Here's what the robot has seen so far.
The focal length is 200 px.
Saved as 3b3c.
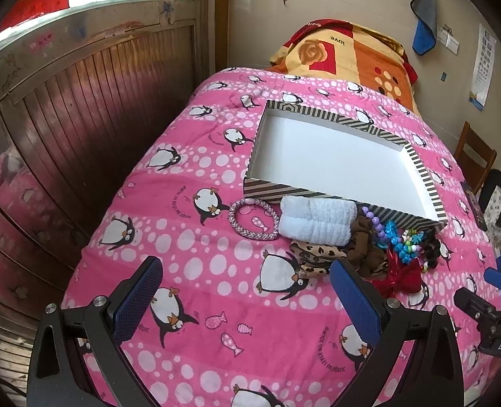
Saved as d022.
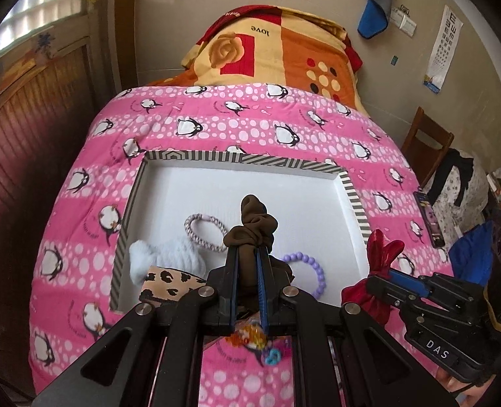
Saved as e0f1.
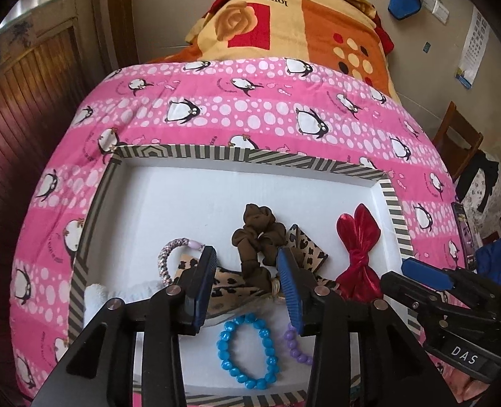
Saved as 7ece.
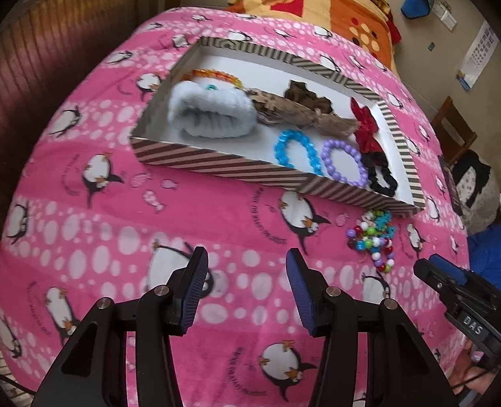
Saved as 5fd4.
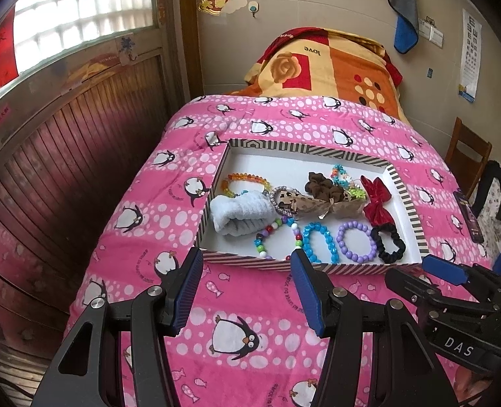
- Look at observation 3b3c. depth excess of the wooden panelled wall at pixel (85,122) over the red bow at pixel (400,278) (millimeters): 69
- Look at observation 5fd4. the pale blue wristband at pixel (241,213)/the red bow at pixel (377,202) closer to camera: pale blue wristband
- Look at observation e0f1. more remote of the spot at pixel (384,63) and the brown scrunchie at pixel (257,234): spot at pixel (384,63)
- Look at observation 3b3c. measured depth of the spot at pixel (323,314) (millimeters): 169
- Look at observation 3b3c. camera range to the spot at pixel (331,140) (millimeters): 347
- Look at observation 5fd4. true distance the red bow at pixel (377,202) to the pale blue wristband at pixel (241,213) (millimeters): 224
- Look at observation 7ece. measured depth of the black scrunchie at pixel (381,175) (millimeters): 234
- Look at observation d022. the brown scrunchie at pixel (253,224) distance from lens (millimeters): 129
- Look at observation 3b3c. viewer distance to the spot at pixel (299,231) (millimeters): 189
